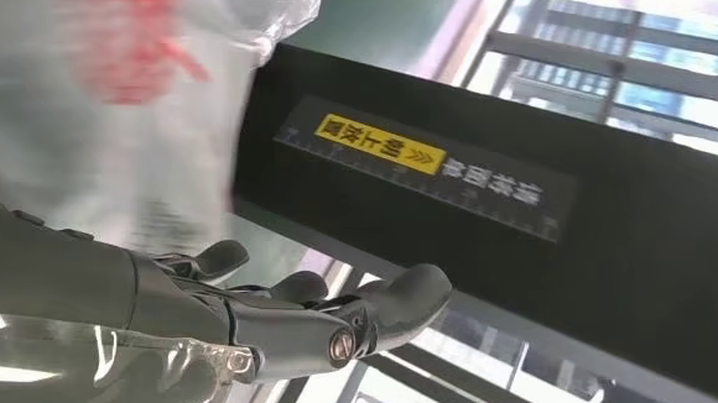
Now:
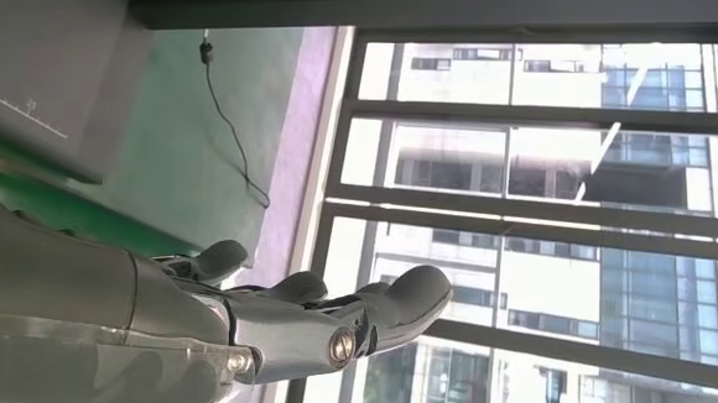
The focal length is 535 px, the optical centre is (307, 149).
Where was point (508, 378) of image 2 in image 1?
out of view
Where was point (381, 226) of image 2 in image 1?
[371, 373]
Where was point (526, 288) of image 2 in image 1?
out of view
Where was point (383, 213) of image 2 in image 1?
[376, 359]
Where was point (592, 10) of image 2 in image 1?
[670, 395]
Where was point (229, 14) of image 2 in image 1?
[245, 208]
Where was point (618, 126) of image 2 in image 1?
hidden
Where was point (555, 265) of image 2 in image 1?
out of view
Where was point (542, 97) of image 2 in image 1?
hidden
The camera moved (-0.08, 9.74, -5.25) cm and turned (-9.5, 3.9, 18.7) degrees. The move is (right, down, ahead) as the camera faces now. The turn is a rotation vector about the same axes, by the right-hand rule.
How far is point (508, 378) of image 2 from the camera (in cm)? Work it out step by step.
In image 1: out of view, so can't triangulate
Depth ≈ 185.9 cm
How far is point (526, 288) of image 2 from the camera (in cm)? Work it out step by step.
In image 1: out of view, so can't triangulate
Depth ≈ 194.2 cm
